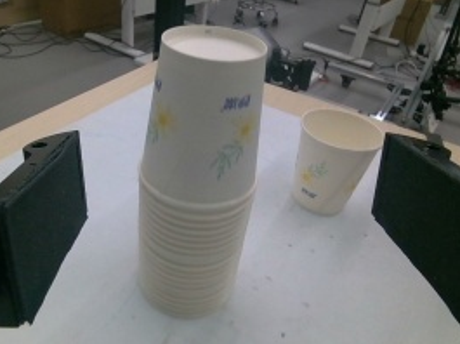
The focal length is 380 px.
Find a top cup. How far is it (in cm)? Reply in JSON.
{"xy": [200, 155], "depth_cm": 18.9}
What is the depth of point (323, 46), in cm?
277.0
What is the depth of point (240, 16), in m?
3.07
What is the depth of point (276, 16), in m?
3.19
